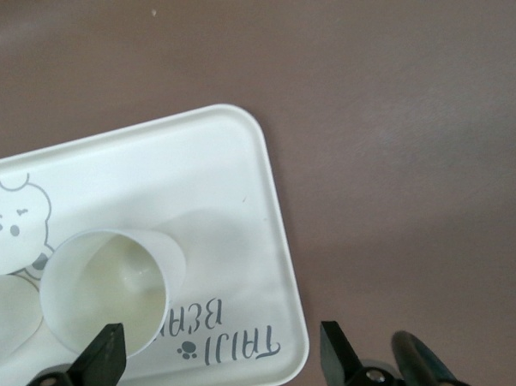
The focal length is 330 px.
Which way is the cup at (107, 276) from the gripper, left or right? Left.
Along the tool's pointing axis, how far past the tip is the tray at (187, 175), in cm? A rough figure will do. 11 cm.
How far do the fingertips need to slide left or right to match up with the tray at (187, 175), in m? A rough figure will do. Left: 0.03 m.
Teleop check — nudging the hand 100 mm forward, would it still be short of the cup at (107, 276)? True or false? False.
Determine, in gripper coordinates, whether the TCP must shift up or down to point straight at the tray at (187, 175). Up.
